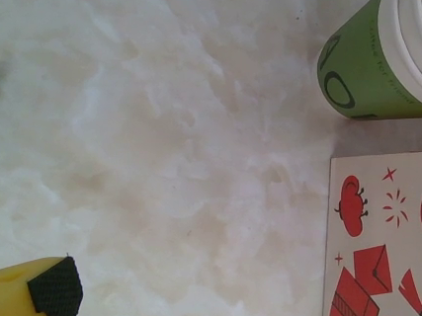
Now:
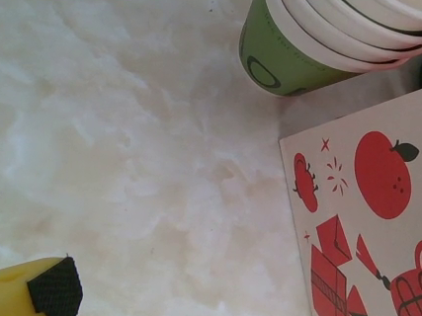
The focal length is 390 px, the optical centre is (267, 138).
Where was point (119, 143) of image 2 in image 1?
[183, 121]
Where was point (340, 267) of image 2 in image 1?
[374, 296]
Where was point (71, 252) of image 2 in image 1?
[114, 214]
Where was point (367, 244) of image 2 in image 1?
[416, 281]
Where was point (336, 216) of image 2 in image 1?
[383, 246]
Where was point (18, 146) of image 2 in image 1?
[90, 99]
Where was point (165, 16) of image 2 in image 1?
[255, 12]
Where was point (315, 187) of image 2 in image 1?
[364, 212]
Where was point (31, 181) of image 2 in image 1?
[94, 135]
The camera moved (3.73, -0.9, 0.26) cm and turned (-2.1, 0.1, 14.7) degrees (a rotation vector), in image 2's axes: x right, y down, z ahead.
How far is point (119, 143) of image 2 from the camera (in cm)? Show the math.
In image 1: (183, 121)
Lens distortion: small
With the camera's turn undone = (183, 121) rotated by (2.1, -0.1, -14.7) degrees = (179, 129)
Shift in x = 179 - 119 = 60 px
Pixels from centre = 179 - 267 = -88 px
Depth = (focal length * move right - pixels from centre * move ahead) / shift = (390 * 3.73 - (-88) * 0.26) / 60 = (1454.7 - (-22.88)) / 60 = 1477.58 / 60 = 24.6 cm
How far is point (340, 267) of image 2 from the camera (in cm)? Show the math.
In image 1: (374, 296)
Lens distortion: small
With the camera's turn undone = (374, 296) rotated by (2.1, -0.1, -14.7) degrees = (406, 248)
Shift in x = 406 - 340 = 66 px
Pixels from centre = 406 - 267 = 139 px
Depth = (focal length * move right - pixels from centre * move ahead) / shift = (390 * 3.73 - 139 * 0.26) / 66 = (1454.7 - 36.14) / 66 = 1418.56 / 66 = 21.5 cm
